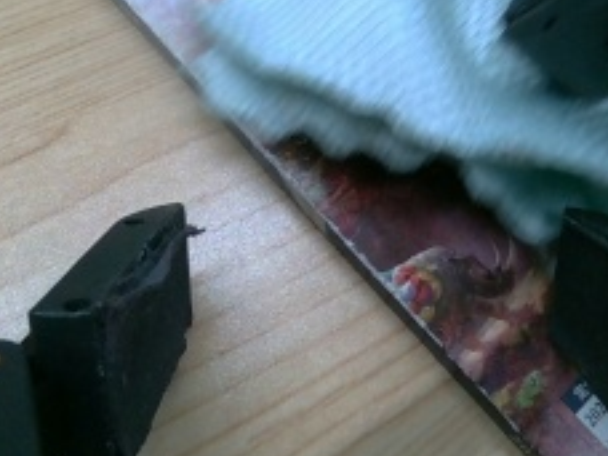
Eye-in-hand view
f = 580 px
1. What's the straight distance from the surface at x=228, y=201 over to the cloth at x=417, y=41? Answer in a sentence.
The direct distance between the surface at x=228, y=201 and the cloth at x=417, y=41 works out to 49 mm.
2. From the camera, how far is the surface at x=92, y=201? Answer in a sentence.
The depth at the surface at x=92, y=201 is 114 mm.
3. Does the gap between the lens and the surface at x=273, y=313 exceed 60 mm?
Yes
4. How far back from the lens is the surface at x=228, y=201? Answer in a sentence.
The depth of the surface at x=228, y=201 is 116 mm.
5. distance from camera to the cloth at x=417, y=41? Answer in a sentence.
The range from the camera to the cloth at x=417, y=41 is 113 mm.
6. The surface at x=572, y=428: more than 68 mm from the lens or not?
Yes
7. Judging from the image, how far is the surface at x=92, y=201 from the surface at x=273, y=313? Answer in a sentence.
The direct distance between the surface at x=92, y=201 and the surface at x=273, y=313 works out to 42 mm.
